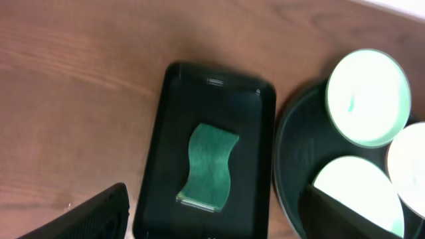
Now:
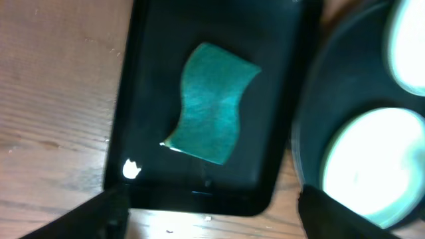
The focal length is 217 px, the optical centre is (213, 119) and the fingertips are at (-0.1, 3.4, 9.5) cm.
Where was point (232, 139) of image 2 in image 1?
[227, 188]
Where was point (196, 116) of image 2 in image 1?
[199, 173]
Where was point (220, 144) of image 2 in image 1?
[218, 192]
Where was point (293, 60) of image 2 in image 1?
[262, 129]
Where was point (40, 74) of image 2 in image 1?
[94, 152]
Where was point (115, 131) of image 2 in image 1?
[143, 189]
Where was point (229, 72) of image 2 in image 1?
[219, 140]
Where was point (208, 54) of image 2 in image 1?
[203, 130]
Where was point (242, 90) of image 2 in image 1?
[229, 152]
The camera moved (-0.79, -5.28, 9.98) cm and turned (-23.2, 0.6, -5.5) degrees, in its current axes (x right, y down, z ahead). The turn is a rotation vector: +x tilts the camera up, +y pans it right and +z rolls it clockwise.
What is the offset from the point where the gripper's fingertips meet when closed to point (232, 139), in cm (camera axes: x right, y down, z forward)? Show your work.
In image 1: (227, 188)
Lens distortion: small
With the camera's turn undone = (227, 188) rotated by (23.2, -0.6, 5.5) degrees = (222, 99)
Disparity in y = 99 - 139 = -40 px
Pixels from centre = 99 - 119 = -20 px
Depth = (focal length * move down - pixels from centre * move ahead) / disparity = (217 * (-5.28) - (-20) * 9.98) / (-40) = (-1145.76 - (-199.6)) / (-40) = -946.16 / (-40) = 23.7 cm
Right of the camera = (x - centre x) * depth / focal length = (232 - 213) * 23.7 / 217 = 2.1 cm
Down from the camera = (y - centre y) * depth / focal length = (139 - 119) * 23.7 / 217 = 2.2 cm
From the fingertips = (right, down, depth) - fingertips = (2.1, 2.2, 23.7) - (-0.1, 3.4, 9.5) = (2.2, -1.2, 14.2) cm
Between the fingers? no
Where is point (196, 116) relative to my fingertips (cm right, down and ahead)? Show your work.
In image 1: (199, 173)
Lens distortion: small
With the camera's turn undone = (199, 173) rotated by (23.2, -0.6, 5.5) degrees = (196, 82)
Disparity in y = 82 - 116 = -34 px
Pixels from centre = 82 - 119 = -37 px
Depth = (focal length * move down - pixels from centre * move ahead) / disparity = (217 * (-5.28) - (-37) * 9.98) / (-34) = (-1145.76 - (-369.26)) / (-34) = -776.5 / (-34) = 22.8 cm
Right of the camera = (x - centre x) * depth / focal length = (196 - 213) * 22.8 / 217 = -1.8 cm
Down from the camera = (y - centre y) * depth / focal length = (116 - 119) * 22.8 / 217 = -0.3 cm
From the fingertips = (right, down, depth) - fingertips = (-1.8, -0.3, 22.8) - (-0.1, 3.4, 9.5) = (-1.7, -3.7, 13.3) cm
Between the fingers? no
